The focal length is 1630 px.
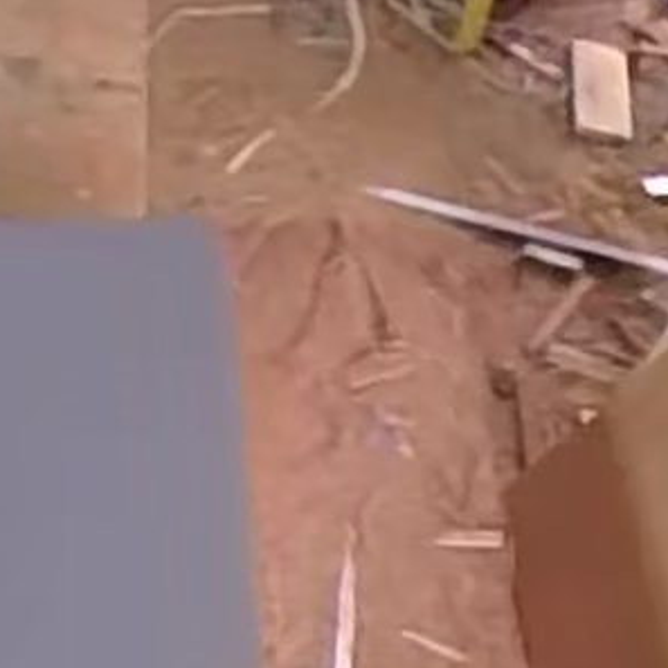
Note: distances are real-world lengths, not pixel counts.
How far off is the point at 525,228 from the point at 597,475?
0.510 metres

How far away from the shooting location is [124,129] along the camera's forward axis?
1.231m

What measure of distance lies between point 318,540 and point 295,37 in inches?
43.22

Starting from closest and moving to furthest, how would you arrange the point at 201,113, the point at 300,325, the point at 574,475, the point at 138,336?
1. the point at 138,336
2. the point at 574,475
3. the point at 300,325
4. the point at 201,113

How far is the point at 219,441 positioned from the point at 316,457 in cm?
96.9

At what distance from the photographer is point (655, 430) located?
1948 mm

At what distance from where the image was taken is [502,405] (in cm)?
212.4

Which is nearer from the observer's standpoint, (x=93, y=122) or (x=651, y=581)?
(x=93, y=122)

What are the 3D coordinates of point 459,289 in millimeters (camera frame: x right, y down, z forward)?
(175, -64, 2302)

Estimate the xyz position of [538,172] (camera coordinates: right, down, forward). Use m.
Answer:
(0.302, -0.241, 2.449)

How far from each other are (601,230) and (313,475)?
614mm

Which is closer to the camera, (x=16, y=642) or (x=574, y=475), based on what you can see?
(x=16, y=642)

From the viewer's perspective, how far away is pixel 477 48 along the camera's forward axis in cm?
272.3

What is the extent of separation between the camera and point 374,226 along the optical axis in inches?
94.14

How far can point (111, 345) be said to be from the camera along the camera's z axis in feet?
3.531

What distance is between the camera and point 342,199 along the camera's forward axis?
2444 mm

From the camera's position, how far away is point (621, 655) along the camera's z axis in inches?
70.51

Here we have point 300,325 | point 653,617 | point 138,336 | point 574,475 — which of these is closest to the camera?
point 138,336

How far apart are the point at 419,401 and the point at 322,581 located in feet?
1.121

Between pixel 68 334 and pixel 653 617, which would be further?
pixel 653 617

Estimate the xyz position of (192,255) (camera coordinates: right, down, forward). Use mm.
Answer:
(-91, -50, 1037)

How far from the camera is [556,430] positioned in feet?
6.802

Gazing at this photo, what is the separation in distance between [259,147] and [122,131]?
131.8 cm
